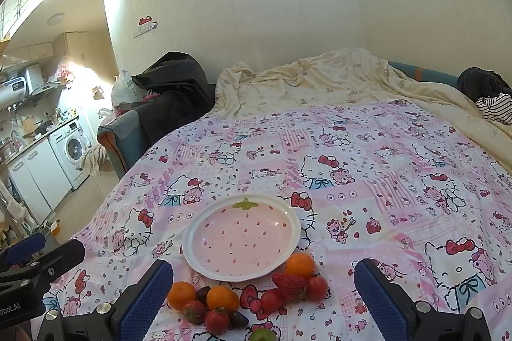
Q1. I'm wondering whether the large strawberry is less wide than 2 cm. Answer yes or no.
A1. no

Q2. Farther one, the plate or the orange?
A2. plate

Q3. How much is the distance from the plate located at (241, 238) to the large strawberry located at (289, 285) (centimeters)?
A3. 15.5

